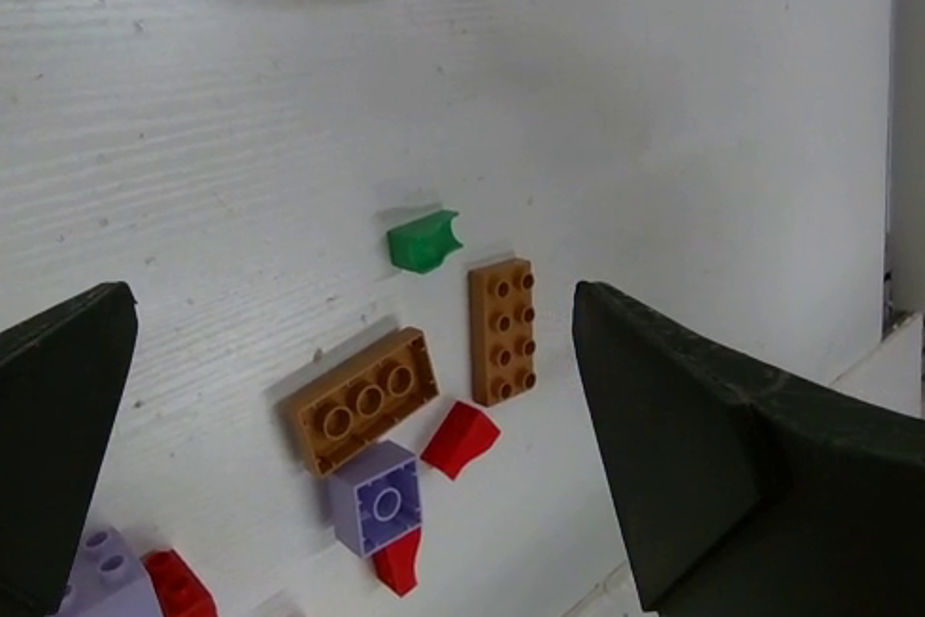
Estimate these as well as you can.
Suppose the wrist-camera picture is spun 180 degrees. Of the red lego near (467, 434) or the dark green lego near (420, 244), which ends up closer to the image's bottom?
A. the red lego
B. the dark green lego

B.

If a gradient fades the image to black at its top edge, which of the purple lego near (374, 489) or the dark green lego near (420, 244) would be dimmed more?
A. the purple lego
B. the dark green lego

B.

